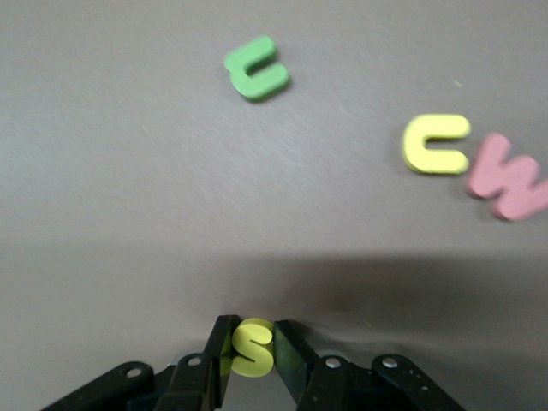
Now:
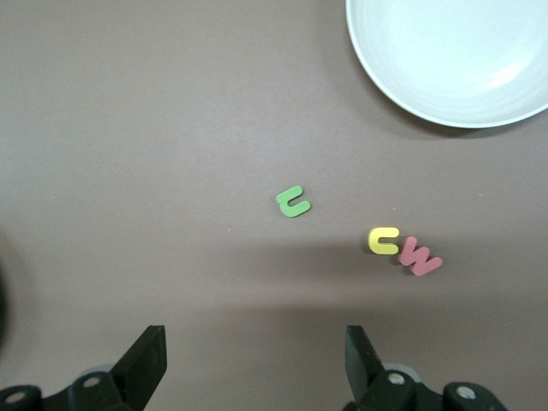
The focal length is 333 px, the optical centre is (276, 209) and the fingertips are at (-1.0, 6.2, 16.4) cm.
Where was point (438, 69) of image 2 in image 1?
out of view
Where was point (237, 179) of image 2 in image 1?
[156, 30]
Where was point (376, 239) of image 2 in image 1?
[420, 139]
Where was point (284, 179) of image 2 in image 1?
[242, 28]
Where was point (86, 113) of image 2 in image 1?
out of view
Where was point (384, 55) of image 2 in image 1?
out of view
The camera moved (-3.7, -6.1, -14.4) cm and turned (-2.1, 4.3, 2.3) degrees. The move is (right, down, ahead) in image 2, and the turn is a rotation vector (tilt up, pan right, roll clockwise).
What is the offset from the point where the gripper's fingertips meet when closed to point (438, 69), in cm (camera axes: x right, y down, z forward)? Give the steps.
Same point in image 1: out of view, so can't triangulate
Estimated depth ~ 26.7 cm
Right of the camera ~ 13.2 cm
Down from the camera ~ -11.3 cm
From the fingertips = (right, down, depth) - fingertips = (13.2, -11.3, 26.7) - (-1.0, 6.2, 16.4) = (14.2, -17.5, 10.3) cm
Between the fingers? no
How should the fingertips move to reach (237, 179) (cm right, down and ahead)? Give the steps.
Same point in image 1: (156, 30)
Lens distortion: small
Without the rotation = (156, 30) rotated by (2.1, -4.3, -2.3) degrees = (116, 14)
Parallax in y = 14 - 179 = -165 px
Pixels from centre = 14 - 209 = -195 px
Depth = (focal length * move down - pixels from centre * move ahead) / parallax = (333 * (-6.1) - (-195) * (-14.4)) / (-165) = (-2031.3 - 2808) / (-165) = -4839.3 / (-165) = 29.3 cm
Right of the camera = (x - centre x) * depth / focal length = (237 - 276) * 29.3 / 333 = -3.4 cm
Down from the camera = (y - centre y) * depth / focal length = (179 - 209) * 29.3 / 333 = -2.6 cm
From the fingertips = (right, down, depth) - fingertips = (-3.4, -2.6, 29.3) - (-1.0, 6.2, 16.4) = (-2.4, -8.8, 12.9) cm
Between the fingers? no
